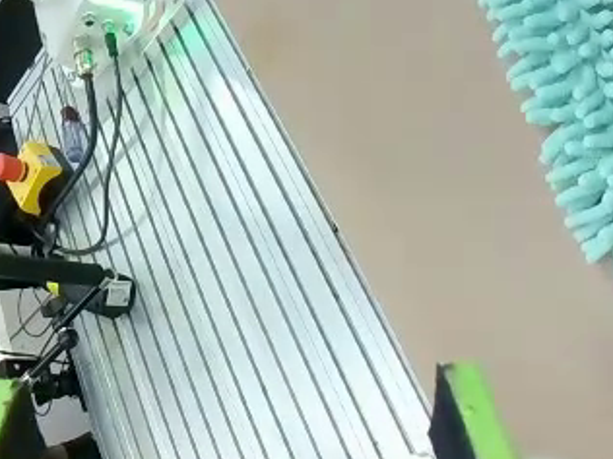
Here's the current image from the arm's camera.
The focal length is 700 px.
**Question:** Please report the distance between the lens and the spot at column 49, row 138. Tell me briefly.
**Answer:** Close to 39.1in.

**Question:** Depth of the spot at column 334, row 415 from the viewer? Tell me briefly.
**Answer:** Close to 24.3in.

**Question:** how far away is the spot at column 553, row 250 from the camera in this shot
Answer in a sentence.
**Answer:** Its depth is about 14.8in.

**Question:** Estimate how far from the lens the spot at column 286, row 440 is. Tell me briefly.
**Answer:** 25.6in, roughly.

